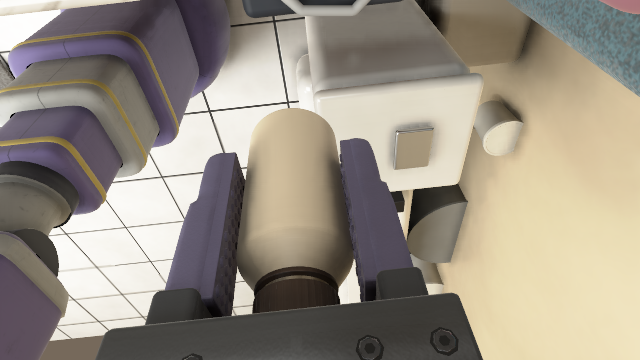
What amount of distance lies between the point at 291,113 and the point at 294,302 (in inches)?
2.93

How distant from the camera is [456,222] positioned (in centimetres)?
128.9

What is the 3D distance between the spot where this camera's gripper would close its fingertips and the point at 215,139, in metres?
1.40

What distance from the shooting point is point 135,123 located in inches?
27.33

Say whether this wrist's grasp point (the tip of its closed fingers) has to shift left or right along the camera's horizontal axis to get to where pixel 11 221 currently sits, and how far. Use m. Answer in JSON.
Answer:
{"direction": "left", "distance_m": 0.397}

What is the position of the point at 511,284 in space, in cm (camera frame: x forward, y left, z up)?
(97.8, -52.2, -28.5)

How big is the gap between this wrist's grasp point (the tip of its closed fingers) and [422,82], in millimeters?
435

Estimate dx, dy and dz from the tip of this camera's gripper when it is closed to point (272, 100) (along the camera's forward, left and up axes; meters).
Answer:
(1.220, 0.168, 0.293)

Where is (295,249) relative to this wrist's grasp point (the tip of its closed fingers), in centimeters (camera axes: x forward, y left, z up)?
(-3.4, -0.4, -2.5)

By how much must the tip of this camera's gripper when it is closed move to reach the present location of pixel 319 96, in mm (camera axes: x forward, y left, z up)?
(385, -10, 114)

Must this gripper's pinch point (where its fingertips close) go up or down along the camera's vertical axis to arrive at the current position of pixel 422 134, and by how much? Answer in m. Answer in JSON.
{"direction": "up", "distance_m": 0.064}

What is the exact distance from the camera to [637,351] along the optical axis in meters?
0.58

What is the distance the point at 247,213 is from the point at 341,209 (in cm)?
2.9

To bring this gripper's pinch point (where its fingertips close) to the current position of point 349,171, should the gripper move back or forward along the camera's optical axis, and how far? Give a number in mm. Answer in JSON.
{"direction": "back", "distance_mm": 18}

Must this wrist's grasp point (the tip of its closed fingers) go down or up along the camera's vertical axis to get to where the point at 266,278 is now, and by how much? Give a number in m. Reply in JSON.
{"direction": "down", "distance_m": 0.032}

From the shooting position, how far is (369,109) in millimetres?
530

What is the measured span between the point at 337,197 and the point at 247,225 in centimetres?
2.9

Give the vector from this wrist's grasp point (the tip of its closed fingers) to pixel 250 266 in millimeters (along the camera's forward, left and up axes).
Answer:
(-30, 9, -30)

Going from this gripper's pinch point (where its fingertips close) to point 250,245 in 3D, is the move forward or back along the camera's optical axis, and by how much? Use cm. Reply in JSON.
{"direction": "back", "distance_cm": 3.0}

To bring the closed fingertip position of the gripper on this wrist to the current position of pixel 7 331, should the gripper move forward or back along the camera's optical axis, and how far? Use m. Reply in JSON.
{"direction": "forward", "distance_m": 0.252}
